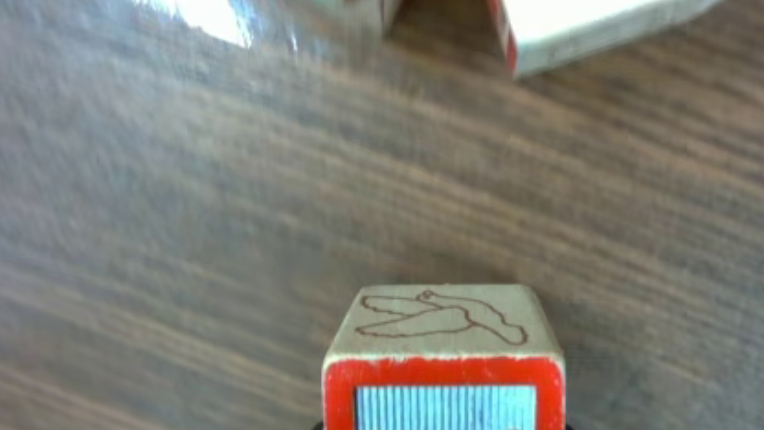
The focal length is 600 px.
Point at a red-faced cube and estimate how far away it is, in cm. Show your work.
Position in the image: (445, 372)
Endpoints: (325, 424), (564, 424)
Size in the image = 564 - 325 = 239 px
Actual size ~ 2.9 cm
Distance from the camera = focal length * actual size / size in the image = 600 * 2.9 / 239 = 7.3 cm
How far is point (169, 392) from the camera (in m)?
0.11
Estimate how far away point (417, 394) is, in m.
0.07
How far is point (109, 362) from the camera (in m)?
0.11
